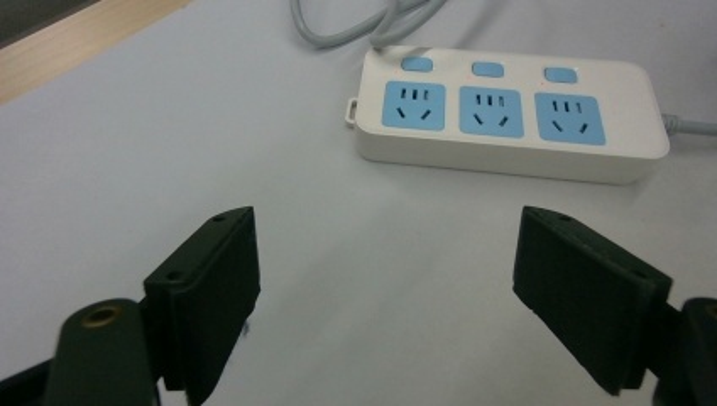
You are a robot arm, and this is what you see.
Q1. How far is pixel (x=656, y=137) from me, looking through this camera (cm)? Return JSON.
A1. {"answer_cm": 19.3}

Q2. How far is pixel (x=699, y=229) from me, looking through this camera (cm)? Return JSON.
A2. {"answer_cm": 20.0}

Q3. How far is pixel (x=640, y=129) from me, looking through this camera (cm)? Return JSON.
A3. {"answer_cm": 19.6}

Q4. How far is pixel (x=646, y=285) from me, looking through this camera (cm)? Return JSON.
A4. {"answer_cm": 6.4}

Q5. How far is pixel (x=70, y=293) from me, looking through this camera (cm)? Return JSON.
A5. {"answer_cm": 19.2}

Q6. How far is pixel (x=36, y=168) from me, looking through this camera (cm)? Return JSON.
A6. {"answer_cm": 22.9}

